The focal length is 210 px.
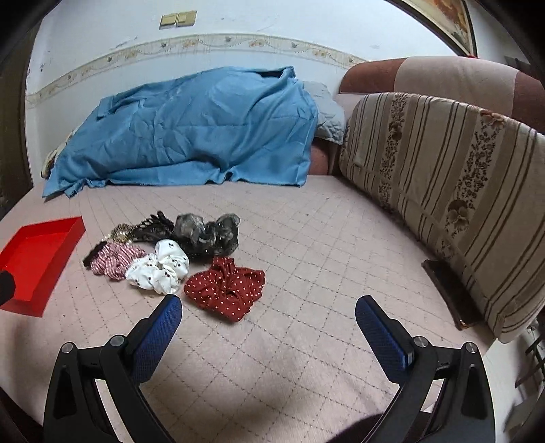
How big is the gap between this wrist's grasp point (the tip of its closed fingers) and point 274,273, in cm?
16.5

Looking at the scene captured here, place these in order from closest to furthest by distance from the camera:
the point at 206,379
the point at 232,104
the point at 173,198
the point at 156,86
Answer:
the point at 206,379
the point at 173,198
the point at 232,104
the point at 156,86

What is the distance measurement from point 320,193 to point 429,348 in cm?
53.6

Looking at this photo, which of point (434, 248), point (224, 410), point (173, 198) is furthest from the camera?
point (173, 198)

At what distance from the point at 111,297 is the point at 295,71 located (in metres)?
1.042

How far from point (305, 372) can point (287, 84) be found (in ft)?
2.588

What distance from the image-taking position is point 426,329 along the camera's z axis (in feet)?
0.676

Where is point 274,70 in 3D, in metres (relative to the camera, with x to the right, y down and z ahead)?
(0.022, -0.681, 0.668)

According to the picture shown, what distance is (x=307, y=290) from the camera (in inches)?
10.58

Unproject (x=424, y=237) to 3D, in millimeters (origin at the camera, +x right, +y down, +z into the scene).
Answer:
(346, 4, 372)

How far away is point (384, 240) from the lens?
1.272 ft

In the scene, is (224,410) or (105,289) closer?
(224,410)

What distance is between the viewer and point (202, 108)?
512 millimetres

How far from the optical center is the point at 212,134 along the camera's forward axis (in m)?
0.544

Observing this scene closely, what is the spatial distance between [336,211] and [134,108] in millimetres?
808

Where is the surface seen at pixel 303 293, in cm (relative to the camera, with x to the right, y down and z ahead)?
(4.5, 7.6, 26.3)

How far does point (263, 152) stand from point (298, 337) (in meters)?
0.556

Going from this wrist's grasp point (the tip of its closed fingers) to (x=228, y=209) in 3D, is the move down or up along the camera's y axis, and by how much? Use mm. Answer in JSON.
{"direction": "up", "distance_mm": 90}

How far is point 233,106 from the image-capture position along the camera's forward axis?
0.524 m

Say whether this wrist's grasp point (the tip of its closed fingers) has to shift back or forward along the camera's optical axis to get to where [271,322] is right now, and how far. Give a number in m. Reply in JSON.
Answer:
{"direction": "forward", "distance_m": 0.093}

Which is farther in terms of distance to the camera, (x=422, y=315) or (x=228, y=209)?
(x=228, y=209)

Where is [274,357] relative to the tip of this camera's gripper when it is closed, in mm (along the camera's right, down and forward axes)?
(5, 87, 56)

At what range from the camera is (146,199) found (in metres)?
0.451

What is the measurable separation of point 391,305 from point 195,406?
0.271 metres

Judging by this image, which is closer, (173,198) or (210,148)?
(173,198)

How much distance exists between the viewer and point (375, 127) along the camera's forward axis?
0.494 metres

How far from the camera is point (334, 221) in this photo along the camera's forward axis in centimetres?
43.4
